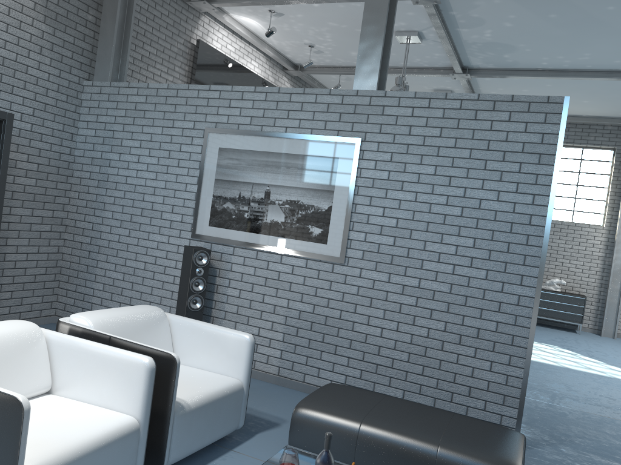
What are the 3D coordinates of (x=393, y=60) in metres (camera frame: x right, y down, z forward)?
(1.27, -2.65, 8.28)

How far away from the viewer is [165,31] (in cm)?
647

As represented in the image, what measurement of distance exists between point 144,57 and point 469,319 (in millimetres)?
4670

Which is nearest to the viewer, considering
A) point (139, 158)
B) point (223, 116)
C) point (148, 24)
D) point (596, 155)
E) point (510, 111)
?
point (510, 111)

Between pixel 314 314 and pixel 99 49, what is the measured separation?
349 centimetres

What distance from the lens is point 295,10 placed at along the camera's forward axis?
22.3ft

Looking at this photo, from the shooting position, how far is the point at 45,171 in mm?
5209

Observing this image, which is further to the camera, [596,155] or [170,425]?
[596,155]

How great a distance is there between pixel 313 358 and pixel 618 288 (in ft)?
25.3

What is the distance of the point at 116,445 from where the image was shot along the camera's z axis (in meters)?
2.39

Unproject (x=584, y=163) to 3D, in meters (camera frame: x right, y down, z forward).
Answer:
(5.29, -1.33, 10.38)

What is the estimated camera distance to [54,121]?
17.1ft

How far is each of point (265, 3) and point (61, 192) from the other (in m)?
3.19

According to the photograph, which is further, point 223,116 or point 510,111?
point 223,116

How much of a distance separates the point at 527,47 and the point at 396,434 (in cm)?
584

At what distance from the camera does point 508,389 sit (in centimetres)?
381

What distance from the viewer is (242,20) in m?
7.40

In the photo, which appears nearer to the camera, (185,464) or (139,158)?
(185,464)

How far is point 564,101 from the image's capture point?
146 inches

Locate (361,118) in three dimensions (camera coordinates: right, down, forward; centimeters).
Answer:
(40, -91, 430)

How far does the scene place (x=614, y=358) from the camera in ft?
25.5

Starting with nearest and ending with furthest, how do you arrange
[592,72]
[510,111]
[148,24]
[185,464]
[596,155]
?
1. [185,464]
2. [510,111]
3. [148,24]
4. [592,72]
5. [596,155]

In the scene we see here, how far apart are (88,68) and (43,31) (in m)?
0.59
